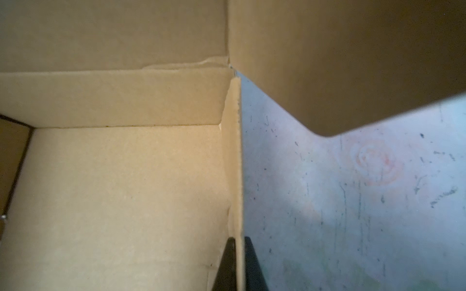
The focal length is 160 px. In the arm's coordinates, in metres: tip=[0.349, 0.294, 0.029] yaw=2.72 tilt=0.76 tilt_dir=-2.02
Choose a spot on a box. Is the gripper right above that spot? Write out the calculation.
Box: at (120, 82)
Spot straight below the gripper: (234, 240)
Error right in the picture ≈ -0.061 m
Error up in the picture ≈ 0.079 m
Picture right, in the arm's axes = (cos(yaw), sin(yaw)) = (cos(2.72), sin(2.72)) = (-0.912, 0.409)
Picture up, in the arm's axes = (-sin(yaw), cos(yaw)) = (-0.409, -0.912)
Move = error right · picture right + error up · picture up = -0.061 · (-0.912, 0.409) + 0.079 · (-0.409, -0.912) = (0.023, -0.097) m
Target = tip + move = (0.349, 0.294) + (0.023, -0.097) = (0.372, 0.197) m
Distance to move = √(0.023² + (-0.097)²) = 0.100 m
Lined up (within 0.02 m)? 0.100 ≥ 0.02, so no
